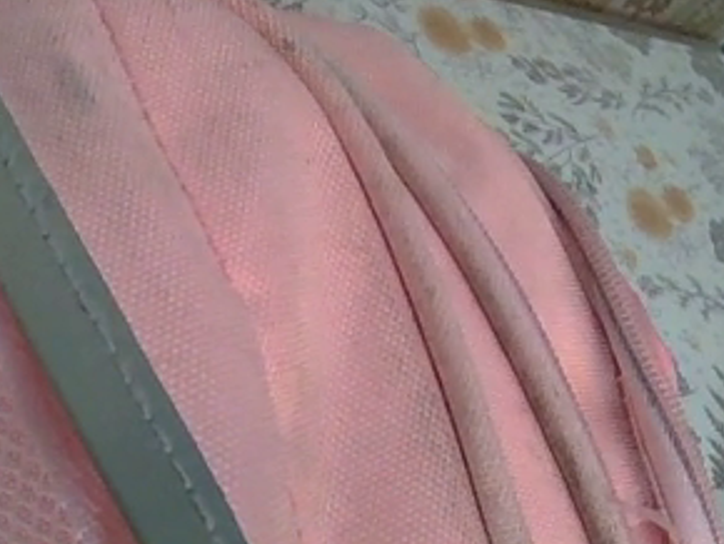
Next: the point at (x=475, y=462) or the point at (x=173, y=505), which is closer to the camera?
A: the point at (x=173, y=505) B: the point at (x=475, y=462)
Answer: A
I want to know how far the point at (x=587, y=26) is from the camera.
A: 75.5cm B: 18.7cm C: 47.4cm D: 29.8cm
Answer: A
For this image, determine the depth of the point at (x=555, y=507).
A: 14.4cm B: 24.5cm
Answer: A
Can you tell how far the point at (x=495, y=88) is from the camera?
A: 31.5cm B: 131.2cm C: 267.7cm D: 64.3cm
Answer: D
